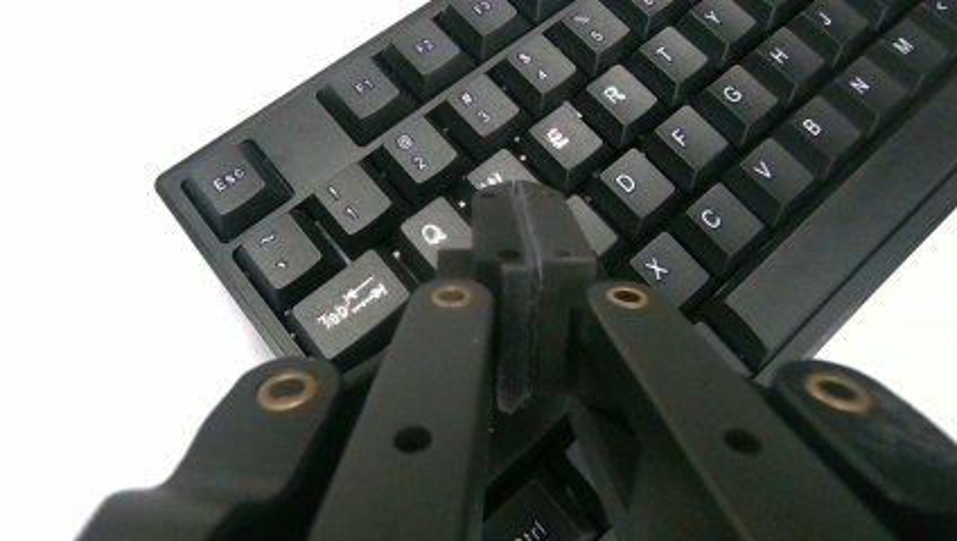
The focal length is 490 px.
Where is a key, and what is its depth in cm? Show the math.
Pixel: (238, 192)
Edge pixels: (201, 210), (266, 165)
Size in pixels = sqrt((266 - 201)**2 + (210 - 165)**2) = 79 px
True size ~ 1.7 cm
Distance = focal length * true size / size in pixels = 490 * 1.7 / 79 = 10.5 cm
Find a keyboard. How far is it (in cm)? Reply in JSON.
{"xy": [739, 140], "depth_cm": 11.7}
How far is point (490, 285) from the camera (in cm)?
8.0
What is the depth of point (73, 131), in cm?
13.4
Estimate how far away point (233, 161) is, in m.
0.110
